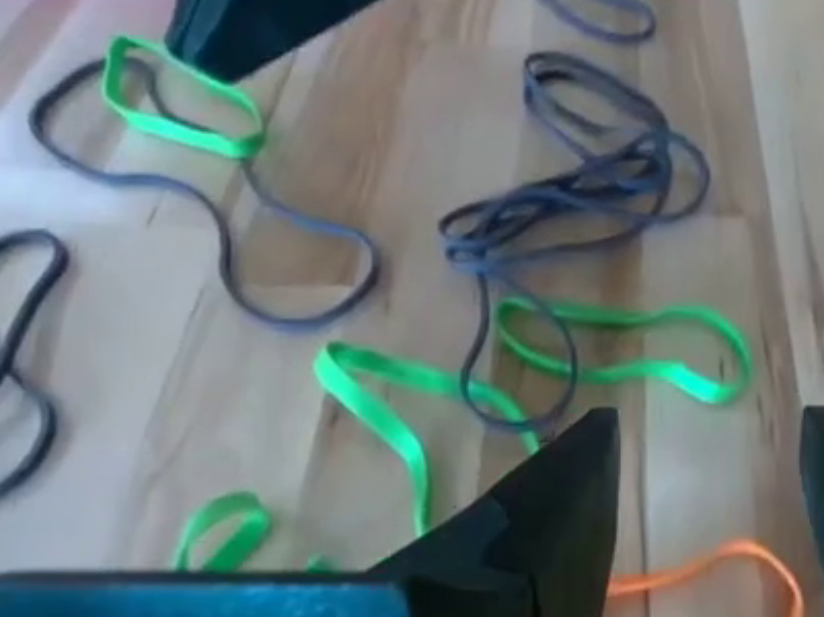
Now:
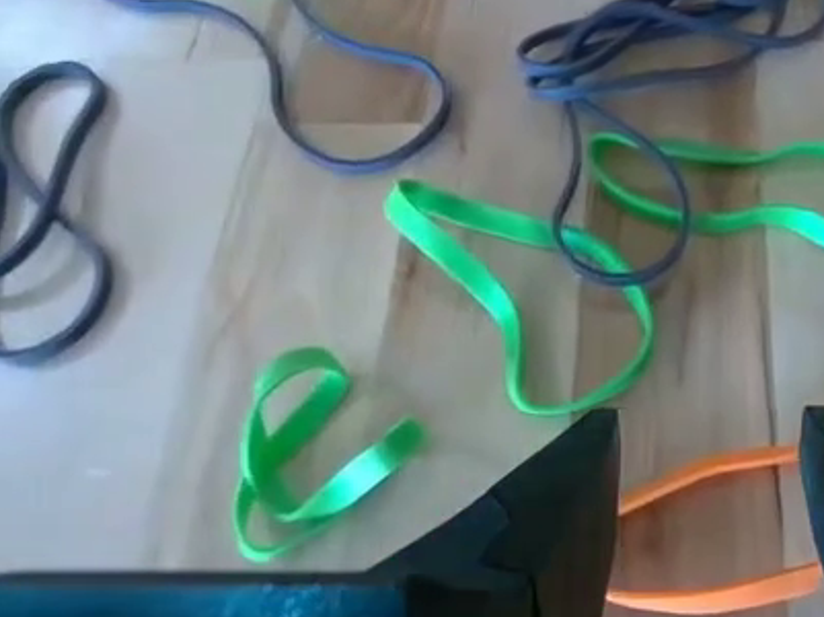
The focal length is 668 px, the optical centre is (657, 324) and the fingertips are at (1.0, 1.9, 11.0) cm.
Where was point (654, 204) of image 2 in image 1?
[550, 359]
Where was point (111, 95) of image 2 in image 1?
[72, 259]
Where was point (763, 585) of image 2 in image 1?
out of view
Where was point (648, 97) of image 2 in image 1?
[549, 267]
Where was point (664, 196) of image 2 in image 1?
[559, 352]
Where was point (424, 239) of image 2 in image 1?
[344, 391]
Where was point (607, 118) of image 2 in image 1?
[512, 286]
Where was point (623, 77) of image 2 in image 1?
[529, 249]
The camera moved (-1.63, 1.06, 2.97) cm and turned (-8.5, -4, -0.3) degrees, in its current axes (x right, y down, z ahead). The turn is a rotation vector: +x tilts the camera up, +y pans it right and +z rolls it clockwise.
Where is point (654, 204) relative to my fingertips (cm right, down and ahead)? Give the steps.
Match in image 1: (550, 359)
Lens distortion: small
Without the rotation = (550, 359) rotated by (8.5, 4, 0.3) degrees = (597, 259)
Parallax in x = 597 - 654 = -57 px
Pixels from centre = 597 - 657 = -60 px
Depth = (focal length * move right - pixels from centre * move ahead) / parallax = (668 * (-1.63) - (-60) * 2.97) / (-57) = (-1088.84 - (-178.2)) / (-57) = -910.64 / (-57) = 16.0 cm
Right of the camera = (x - centre x) * depth / focal length = (654 - 657) * 16.0 / 668 = -0.1 cm
Down from the camera = (y - centre y) * depth / focal length = (204 - 324) * 16.0 / 668 = -2.9 cm
Offset = (right, down, depth) - fingertips = (-0.1, -2.9, 16.0) - (1.0, 1.9, 11.0) = (-1.1, -4.8, 5.0) cm
Would the fingertips close on that exact spot? no
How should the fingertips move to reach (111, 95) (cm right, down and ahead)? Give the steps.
Match in image 1: (72, 259)
Lens distortion: small
Without the rotation = (72, 259) rotated by (8.5, 4, 0.3) degrees = (137, 160)
Parallax in y = 160 - 95 = 65 px
Pixels from centre = 160 - 324 = -164 px
Depth = (focal length * move down - pixels from centre * move ahead) / parallax = (668 * 1.06 - (-164) * 2.97) / 65 = (708.08 - (-487.08)) / 65 = 1195.16 / 65 = 18.4 cm
Right of the camera ≈ -15.2 cm
Down from the camera ≈ -6.4 cm
Offset = (right, down, depth) - fingertips = (-15.2, -6.4, 18.4) - (1.0, 1.9, 11.0) = (-16.2, -8.3, 7.4) cm
Would the fingertips close on that exact spot? no
